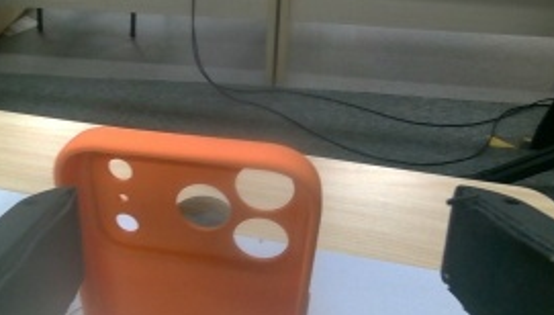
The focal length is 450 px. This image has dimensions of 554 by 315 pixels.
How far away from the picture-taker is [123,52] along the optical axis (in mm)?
1726

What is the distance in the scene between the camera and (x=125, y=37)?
1797 millimetres

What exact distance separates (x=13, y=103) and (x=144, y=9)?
0.599 meters

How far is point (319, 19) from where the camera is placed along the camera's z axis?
1.370 metres

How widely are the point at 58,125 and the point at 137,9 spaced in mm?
1095

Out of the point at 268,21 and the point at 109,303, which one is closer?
the point at 109,303

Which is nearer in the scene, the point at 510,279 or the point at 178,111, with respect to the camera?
the point at 510,279

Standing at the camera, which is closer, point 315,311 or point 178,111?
point 315,311

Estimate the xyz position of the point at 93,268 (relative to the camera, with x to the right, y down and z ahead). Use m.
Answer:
(-0.061, 0.037, 0.140)

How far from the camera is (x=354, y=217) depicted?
0.322 metres

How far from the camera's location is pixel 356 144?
1.425 meters

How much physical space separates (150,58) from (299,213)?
170.2cm

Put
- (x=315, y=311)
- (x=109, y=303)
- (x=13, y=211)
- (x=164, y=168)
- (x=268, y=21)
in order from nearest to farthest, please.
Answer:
1. (x=13, y=211)
2. (x=164, y=168)
3. (x=109, y=303)
4. (x=315, y=311)
5. (x=268, y=21)

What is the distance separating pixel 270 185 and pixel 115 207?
21.0cm

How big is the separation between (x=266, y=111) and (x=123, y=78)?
556mm

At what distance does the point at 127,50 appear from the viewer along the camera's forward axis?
1.734 meters

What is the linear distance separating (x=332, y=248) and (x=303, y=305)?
161 mm

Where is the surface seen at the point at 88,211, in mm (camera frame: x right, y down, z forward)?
(-56, 16, 126)

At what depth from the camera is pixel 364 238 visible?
0.310 metres

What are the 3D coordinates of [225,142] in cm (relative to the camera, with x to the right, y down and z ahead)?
(-1.4, -0.4, 11.8)

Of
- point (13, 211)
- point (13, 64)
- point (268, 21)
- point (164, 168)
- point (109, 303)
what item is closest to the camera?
point (13, 211)

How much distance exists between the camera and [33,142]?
1.181ft

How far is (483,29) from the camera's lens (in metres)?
1.348
